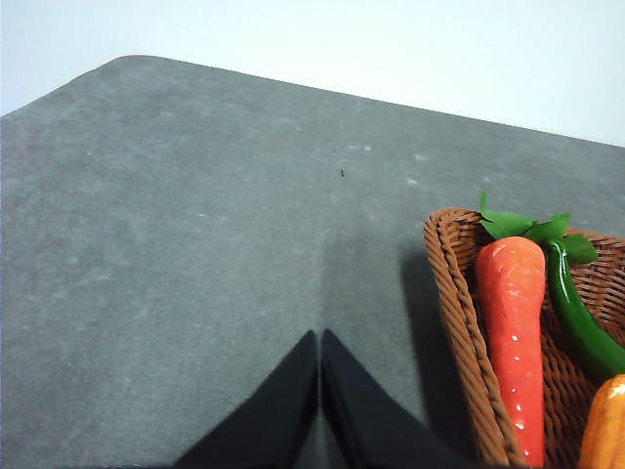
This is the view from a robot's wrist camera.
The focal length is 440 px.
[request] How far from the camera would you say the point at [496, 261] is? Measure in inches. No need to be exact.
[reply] 11
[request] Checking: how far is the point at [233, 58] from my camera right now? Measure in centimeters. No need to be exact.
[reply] 70
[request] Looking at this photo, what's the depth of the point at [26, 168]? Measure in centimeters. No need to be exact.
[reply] 38
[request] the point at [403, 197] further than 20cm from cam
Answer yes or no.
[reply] yes
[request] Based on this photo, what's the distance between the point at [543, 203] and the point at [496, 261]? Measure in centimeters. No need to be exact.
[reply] 28
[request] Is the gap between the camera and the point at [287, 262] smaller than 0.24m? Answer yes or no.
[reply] no
